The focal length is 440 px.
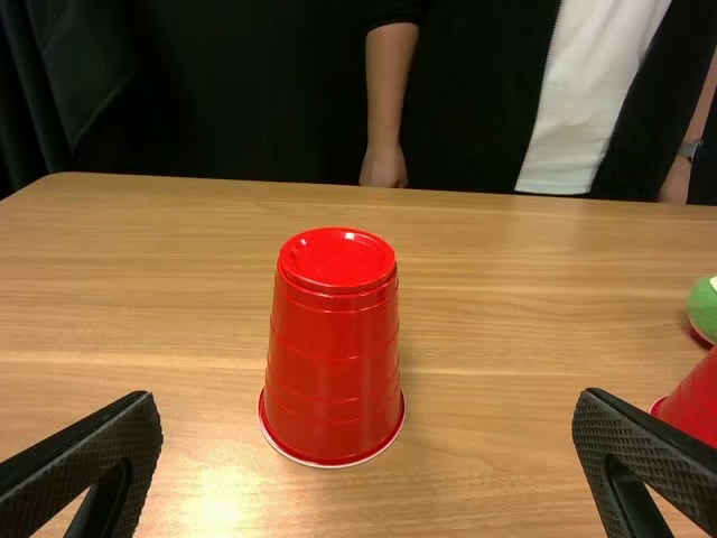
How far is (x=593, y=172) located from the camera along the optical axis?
0.671 m

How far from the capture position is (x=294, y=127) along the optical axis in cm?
67.4

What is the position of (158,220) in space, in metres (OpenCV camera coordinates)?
(-0.229, -0.053, 0.491)

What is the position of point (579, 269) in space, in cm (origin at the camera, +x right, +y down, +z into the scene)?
(22.8, 0.3, 45.7)

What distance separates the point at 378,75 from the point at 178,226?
0.352 metres

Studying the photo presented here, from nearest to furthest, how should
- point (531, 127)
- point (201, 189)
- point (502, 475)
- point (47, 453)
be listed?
point (47, 453), point (502, 475), point (201, 189), point (531, 127)

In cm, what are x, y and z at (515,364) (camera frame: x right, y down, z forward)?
(11.5, 7.4, 32.9)

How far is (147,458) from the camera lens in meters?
0.076

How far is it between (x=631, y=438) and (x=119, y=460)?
0.259ft

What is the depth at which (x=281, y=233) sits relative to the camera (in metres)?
0.484

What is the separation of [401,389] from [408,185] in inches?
18.04

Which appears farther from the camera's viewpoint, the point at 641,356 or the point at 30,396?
the point at 641,356

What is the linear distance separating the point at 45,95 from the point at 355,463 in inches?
28.23

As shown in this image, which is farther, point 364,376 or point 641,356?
point 641,356

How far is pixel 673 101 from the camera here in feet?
1.984

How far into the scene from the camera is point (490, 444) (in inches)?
10.55

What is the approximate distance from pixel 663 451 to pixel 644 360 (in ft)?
1.097

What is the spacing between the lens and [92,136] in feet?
2.255

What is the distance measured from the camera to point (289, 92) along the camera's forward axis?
650 millimetres

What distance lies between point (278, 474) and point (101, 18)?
669mm

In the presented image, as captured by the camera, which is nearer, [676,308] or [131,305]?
[131,305]

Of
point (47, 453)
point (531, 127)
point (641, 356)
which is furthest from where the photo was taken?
point (531, 127)

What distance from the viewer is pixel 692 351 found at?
0.354 m
